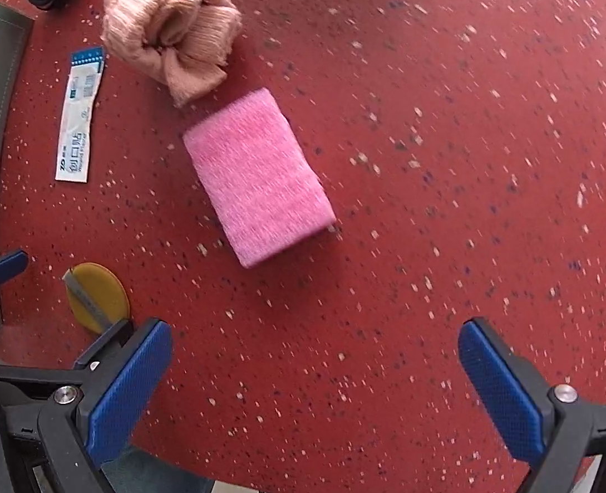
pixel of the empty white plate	Not found.
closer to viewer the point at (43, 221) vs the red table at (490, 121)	The red table at (490, 121).
